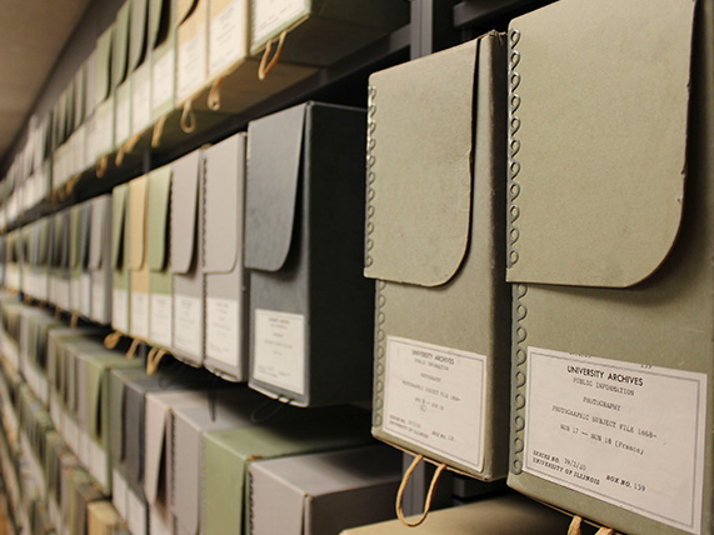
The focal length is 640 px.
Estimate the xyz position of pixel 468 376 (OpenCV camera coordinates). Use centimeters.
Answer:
(9, 9, 51)

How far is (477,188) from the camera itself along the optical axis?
51cm

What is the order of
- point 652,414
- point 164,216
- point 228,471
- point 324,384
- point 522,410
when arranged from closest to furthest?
1. point 652,414
2. point 522,410
3. point 324,384
4. point 228,471
5. point 164,216

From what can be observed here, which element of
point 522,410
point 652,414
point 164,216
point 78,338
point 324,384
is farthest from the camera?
point 78,338

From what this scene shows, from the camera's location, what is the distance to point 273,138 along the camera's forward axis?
814 millimetres

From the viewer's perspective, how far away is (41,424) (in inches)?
99.5

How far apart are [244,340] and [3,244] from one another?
4413mm

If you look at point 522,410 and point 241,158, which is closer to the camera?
point 522,410

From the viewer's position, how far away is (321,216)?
0.75 metres

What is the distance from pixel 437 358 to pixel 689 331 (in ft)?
0.71

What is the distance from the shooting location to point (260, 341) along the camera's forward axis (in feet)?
2.78

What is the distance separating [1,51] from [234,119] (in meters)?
2.20

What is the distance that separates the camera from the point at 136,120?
1411 millimetres

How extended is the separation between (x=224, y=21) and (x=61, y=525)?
189 centimetres

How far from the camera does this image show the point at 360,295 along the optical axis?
79 centimetres

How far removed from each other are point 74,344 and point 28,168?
1.62 metres

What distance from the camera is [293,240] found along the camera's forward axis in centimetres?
77

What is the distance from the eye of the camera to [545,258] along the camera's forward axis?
44 cm

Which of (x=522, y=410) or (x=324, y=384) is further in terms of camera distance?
(x=324, y=384)

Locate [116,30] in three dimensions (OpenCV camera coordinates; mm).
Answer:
(-595, -587, 1576)

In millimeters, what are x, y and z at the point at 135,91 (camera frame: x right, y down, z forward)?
(-496, -394, 1426)

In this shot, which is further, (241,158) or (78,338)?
(78,338)

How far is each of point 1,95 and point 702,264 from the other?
4.02 metres
